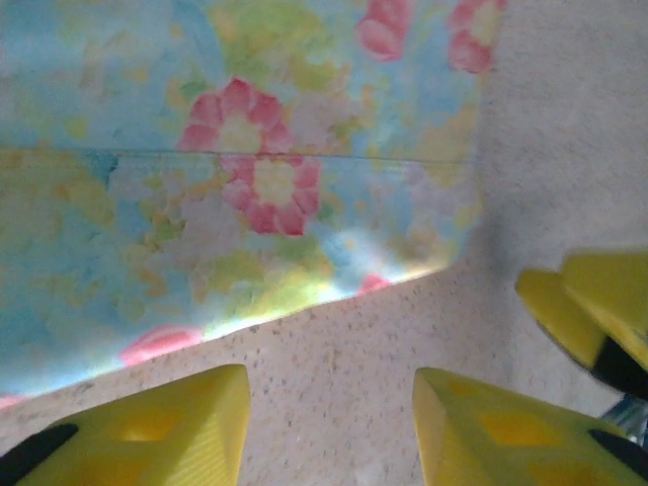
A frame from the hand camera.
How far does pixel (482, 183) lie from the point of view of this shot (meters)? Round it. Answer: 0.26
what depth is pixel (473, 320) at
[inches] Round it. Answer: 11
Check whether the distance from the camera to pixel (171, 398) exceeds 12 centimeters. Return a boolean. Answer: False
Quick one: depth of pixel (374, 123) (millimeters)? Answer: 190
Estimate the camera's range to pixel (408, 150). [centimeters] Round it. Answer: 20
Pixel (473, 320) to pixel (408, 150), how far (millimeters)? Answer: 142
